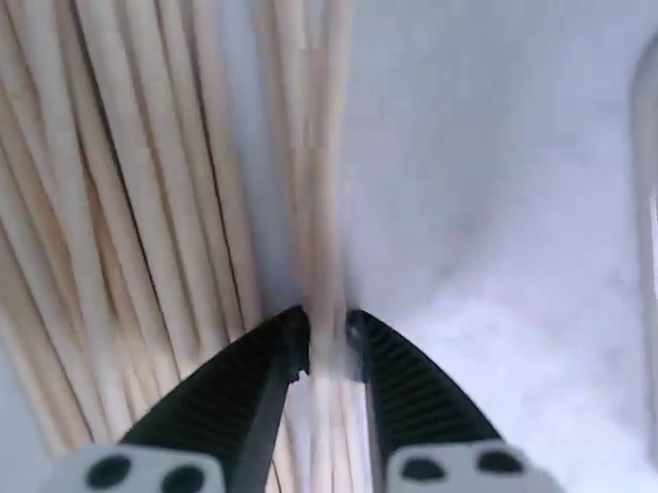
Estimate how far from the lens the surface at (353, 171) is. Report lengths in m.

0.121 metres

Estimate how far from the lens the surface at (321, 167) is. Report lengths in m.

0.116 metres

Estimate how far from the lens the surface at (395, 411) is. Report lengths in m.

0.090 metres

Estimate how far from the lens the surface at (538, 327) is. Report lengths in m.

0.145 metres

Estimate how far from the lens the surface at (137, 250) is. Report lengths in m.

0.119 metres

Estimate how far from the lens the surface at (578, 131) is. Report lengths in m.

0.125 metres

